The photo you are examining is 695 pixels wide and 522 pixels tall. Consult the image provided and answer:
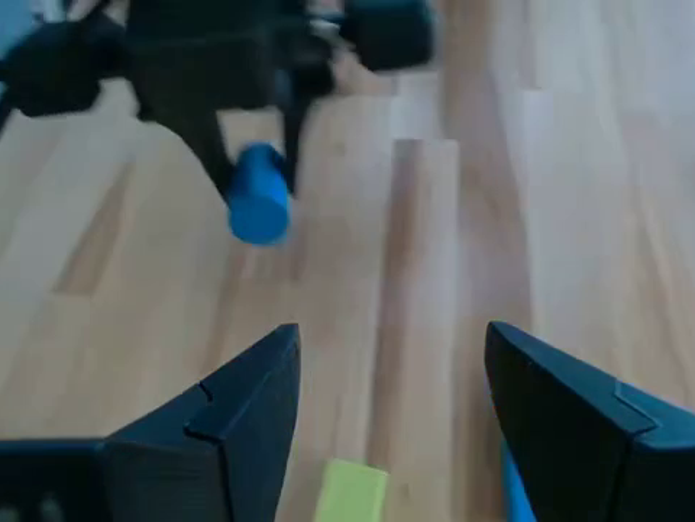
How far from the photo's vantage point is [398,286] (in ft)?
0.913

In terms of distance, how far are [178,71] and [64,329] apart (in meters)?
0.192

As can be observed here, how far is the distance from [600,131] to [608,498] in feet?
0.995

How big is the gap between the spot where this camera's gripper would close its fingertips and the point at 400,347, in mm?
158

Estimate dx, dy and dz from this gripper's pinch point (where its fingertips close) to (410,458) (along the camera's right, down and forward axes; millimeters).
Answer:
(21, 82, 129)

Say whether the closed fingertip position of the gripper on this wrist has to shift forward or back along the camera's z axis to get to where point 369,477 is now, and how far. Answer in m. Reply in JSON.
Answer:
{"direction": "forward", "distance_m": 0.114}

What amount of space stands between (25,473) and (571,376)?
7.4 cm

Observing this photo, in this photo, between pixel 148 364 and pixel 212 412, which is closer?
pixel 212 412

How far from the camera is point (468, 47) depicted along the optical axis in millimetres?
355

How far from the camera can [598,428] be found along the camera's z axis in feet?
0.212

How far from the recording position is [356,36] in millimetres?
198

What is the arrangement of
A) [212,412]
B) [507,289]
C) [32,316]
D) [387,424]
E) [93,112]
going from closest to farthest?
[212,412]
[387,424]
[507,289]
[32,316]
[93,112]

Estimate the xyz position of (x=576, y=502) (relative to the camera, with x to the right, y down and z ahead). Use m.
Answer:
(0.035, 0.037, 0.070)

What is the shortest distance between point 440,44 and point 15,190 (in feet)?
1.110

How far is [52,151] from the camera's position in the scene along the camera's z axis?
0.358 meters

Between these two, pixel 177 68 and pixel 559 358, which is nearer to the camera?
pixel 559 358

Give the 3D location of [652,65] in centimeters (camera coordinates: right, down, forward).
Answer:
(21.6, -13.8, 32.8)

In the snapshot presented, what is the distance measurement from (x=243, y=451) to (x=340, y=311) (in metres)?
0.211

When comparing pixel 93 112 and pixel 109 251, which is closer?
pixel 109 251

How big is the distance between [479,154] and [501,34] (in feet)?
0.383

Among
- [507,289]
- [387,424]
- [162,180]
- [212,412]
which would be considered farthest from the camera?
[162,180]

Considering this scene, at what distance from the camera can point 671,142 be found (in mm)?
299

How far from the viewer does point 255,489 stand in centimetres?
7.2

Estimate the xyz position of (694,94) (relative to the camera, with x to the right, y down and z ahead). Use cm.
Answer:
(23.5, -11.2, 31.3)

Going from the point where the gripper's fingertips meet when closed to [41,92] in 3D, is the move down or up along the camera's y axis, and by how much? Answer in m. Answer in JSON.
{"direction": "up", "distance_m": 0.089}

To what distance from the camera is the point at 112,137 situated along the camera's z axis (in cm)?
35.6

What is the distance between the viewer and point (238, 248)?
30.2 cm
